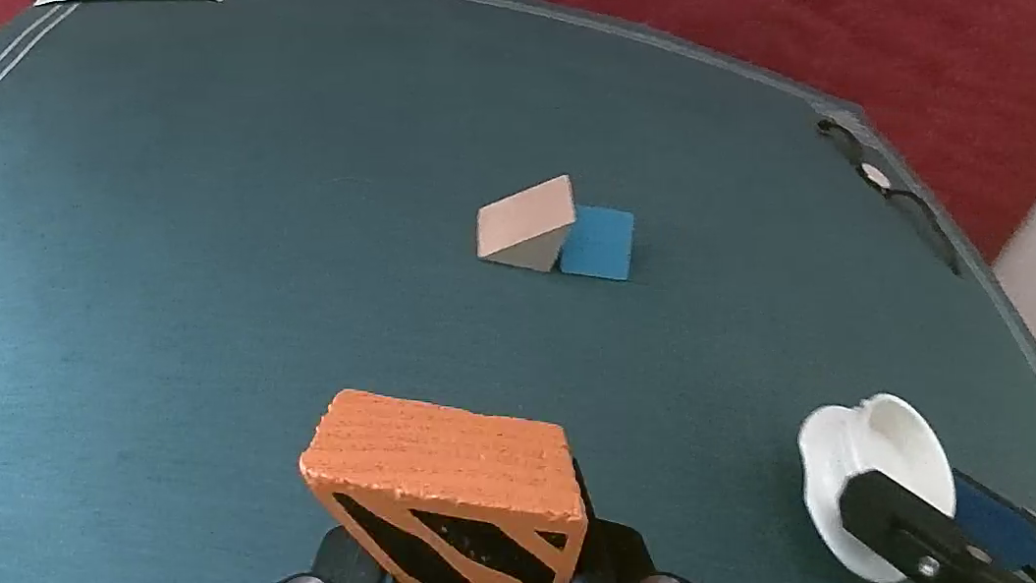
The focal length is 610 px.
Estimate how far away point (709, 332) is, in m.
0.24
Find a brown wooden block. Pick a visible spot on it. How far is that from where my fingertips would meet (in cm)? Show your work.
Where the fingertips would meet: at (487, 477), depth ~ 13.1 cm
Brown wooden block: at (461, 502), depth ~ 7.9 cm
Forward = object depth - fingertip depth = 7.9 - 13.1 = -5.2 cm
Right of the fingertips ~ -0.3 cm
Down from the fingertips ~ -1.0 cm
Total distance = sqrt(forward**2 + right**2 + down**2) = sqrt((-5.2)**2 + (-0.3)**2 + (-1.0)**2) = 5.3 cm
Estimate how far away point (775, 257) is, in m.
0.29
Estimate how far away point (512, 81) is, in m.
0.34
